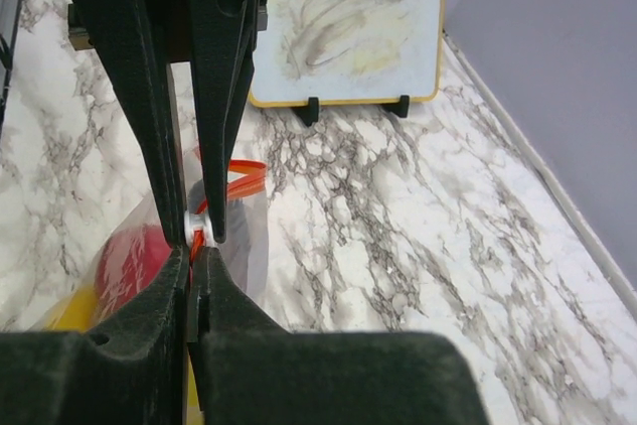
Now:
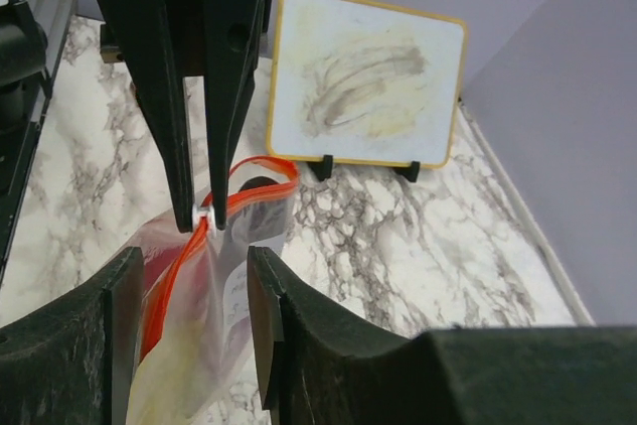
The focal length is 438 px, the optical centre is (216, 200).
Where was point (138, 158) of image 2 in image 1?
[113, 122]
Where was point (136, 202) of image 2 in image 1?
[116, 168]
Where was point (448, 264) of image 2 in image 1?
[447, 197]
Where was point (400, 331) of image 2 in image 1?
[406, 270]
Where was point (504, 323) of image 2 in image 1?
[510, 250]
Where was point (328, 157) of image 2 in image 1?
[313, 99]
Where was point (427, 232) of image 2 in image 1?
[423, 167]
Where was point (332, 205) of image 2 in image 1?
[323, 150]
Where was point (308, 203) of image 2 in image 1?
[297, 150]
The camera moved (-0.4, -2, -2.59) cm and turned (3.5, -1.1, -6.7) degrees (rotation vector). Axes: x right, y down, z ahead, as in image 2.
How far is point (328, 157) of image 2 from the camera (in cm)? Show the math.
In image 1: (313, 99)
Lens distortion: small
Corrected for the turn = (313, 99) rotated by (-3.5, 1.1, 6.7) degrees = (330, 139)
Shift in y = 139 - 157 = -18 px
Pixels from centre = 139 - 200 = -61 px
Depth = (focal length × move down - pixels from centre × move ahead) / shift = (438 × (-2) - (-61) × (-2.59)) / (-18) = (-876 - 157.99) / (-18) = -1033.99 / (-18) = 57.4 cm
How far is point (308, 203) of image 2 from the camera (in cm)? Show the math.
In image 1: (297, 150)
Lens distortion: small
Corrected for the turn = (297, 150) rotated by (-3.5, 1.1, 6.7) degrees = (309, 187)
Shift in y = 187 - 203 = -16 px
Pixels from centre = 187 - 200 = -13 px
Depth = (focal length × move down - pixels from centre × move ahead) / shift = (438 × (-2) - (-13) × (-2.59)) / (-16) = (-876 - 33.67) / (-16) = -909.67 / (-16) = 56.9 cm
